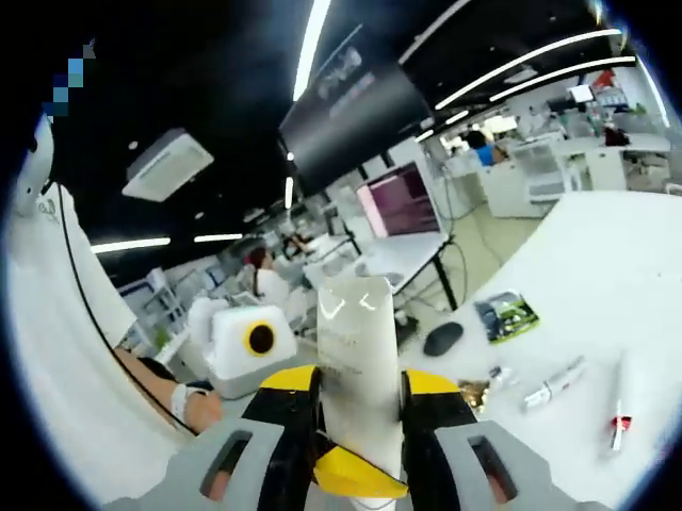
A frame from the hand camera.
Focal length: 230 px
The actual distance between point [489, 298] and point [179, 179] is close to 117.1 in.
The distance from the camera to point [489, 298] is 18.9 in.
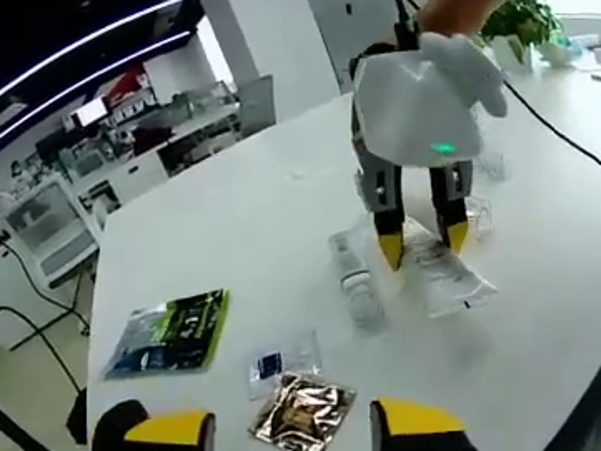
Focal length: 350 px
The actual distance between point [370, 34] and point [57, 162] is close to 183.9 in.
The distance from the camera to point [347, 5] is 126.0 in.
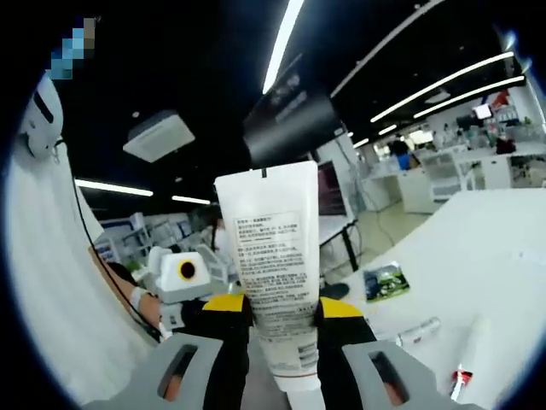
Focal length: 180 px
The actual distance between point [241, 82] and point [159, 120] is close to 47.6 in.
The distance from the camera to point [306, 111] is 21.8 in.
